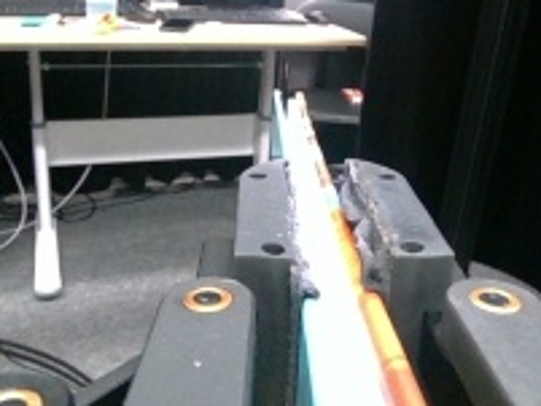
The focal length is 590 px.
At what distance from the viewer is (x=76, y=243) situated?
1894 millimetres

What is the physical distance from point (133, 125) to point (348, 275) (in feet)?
6.192

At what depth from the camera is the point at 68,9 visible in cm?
150.2

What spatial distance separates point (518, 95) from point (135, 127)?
1161 millimetres

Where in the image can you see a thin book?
(340, 369)

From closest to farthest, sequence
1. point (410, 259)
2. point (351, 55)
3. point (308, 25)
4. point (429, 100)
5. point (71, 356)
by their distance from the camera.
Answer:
point (410, 259) → point (71, 356) → point (429, 100) → point (308, 25) → point (351, 55)

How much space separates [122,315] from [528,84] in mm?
1232

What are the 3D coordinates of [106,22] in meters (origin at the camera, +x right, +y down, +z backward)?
(-0.412, -0.454, -1.449)

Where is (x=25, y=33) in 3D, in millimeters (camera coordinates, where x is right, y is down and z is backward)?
(-564, -391, -1324)

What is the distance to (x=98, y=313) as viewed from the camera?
1571mm

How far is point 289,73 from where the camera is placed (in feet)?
7.923

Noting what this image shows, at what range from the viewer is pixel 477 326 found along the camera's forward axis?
69 millimetres

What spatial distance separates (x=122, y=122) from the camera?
1880mm

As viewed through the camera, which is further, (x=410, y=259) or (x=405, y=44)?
(x=405, y=44)

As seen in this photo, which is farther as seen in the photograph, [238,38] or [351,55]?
[351,55]

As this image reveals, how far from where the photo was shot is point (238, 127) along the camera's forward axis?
207.7cm

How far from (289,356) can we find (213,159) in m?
2.346

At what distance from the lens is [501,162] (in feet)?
5.354
